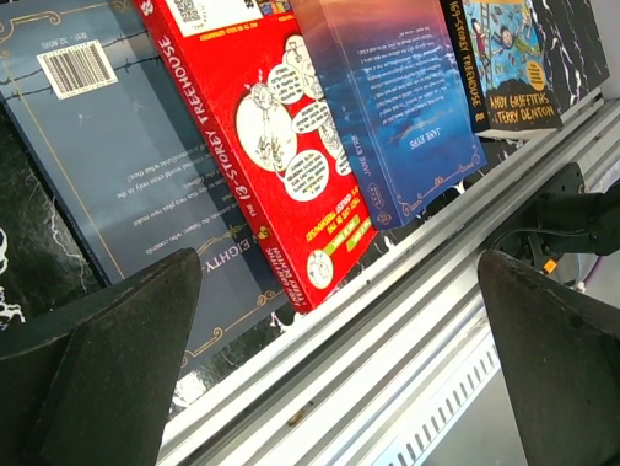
forward distance from the fingertips along the gripper's axis to the dark blue-grey book located at column 86, row 91 (centimetres) = 11.8
lateral correction for the dark blue-grey book located at column 86, row 91 = left
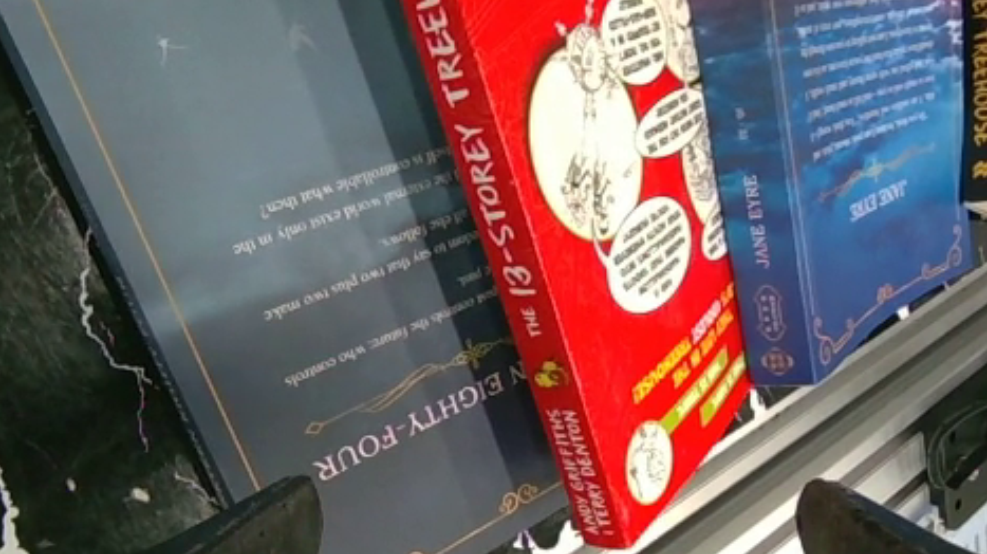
forward distance from the fingertips along the gripper's axis to the dark blue-grey book located at column 203, row 32 (centimetres) = 9.1
lateral correction for the dark blue-grey book located at column 203, row 32 = left
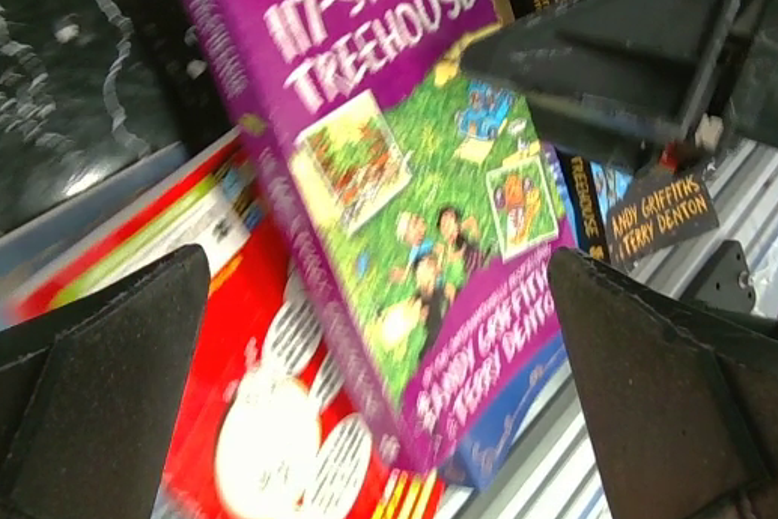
forward distance from the fingertips along the gripper's axis to the Treehouse book (centimetres) = 6.1
lateral correction for the Treehouse book = right
